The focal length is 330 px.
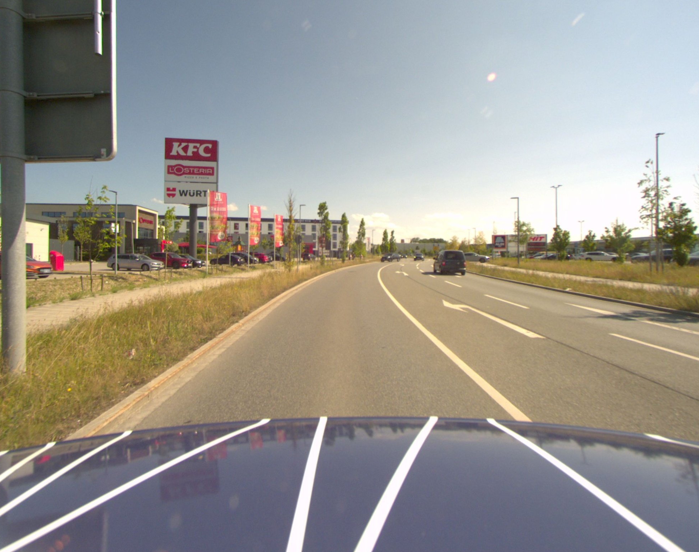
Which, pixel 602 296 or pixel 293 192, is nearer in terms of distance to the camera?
pixel 602 296

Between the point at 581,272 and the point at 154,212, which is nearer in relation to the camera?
the point at 581,272

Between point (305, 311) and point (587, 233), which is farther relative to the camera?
point (587, 233)

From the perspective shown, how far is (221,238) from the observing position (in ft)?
82.0

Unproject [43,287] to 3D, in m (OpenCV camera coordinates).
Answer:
(-15.67, 0.60, 15.41)

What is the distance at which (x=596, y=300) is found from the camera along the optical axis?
40.7ft

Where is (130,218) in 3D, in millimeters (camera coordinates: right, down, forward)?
(-37034, -9564, 51226)

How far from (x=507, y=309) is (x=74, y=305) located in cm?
1266

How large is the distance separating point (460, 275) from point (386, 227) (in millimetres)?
48618

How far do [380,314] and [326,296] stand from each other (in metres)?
4.13

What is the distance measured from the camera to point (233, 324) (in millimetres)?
7173

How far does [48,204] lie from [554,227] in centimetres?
7884

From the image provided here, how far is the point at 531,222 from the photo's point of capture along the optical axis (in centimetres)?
3868

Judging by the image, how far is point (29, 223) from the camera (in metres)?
35.3

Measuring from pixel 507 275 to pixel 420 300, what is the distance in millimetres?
12331

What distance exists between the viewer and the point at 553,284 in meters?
16.8

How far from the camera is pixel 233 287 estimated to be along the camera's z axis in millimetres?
12898

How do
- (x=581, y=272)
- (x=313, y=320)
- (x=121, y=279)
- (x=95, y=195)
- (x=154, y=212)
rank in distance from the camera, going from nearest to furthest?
(x=313, y=320)
(x=95, y=195)
(x=121, y=279)
(x=581, y=272)
(x=154, y=212)

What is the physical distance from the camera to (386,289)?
590 inches

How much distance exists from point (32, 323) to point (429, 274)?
21.8 metres

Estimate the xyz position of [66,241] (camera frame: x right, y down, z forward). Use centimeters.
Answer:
(-3275, -398, 3472)

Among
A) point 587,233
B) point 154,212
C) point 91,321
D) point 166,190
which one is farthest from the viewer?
point 587,233

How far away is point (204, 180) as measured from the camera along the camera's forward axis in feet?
162
